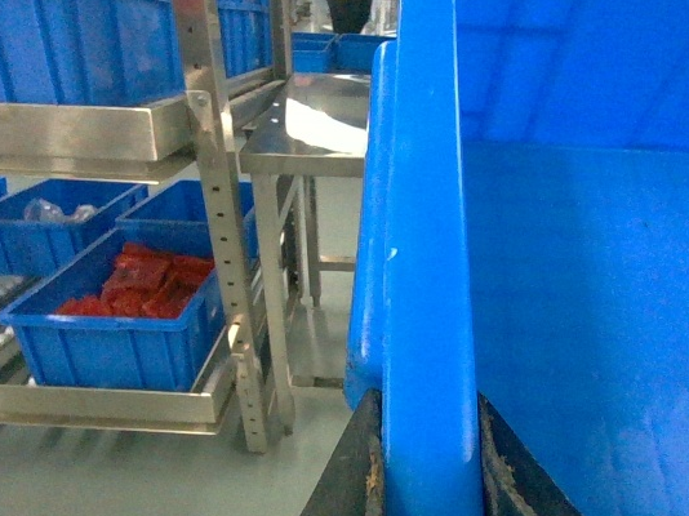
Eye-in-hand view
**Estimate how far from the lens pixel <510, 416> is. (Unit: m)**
0.231 m.

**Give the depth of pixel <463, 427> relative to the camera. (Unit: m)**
0.078 m.

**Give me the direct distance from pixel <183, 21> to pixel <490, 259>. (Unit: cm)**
67.1 cm.

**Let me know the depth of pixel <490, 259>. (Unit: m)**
0.279 m.

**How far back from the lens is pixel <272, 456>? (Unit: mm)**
1300 mm.

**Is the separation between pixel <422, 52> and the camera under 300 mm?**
Yes.

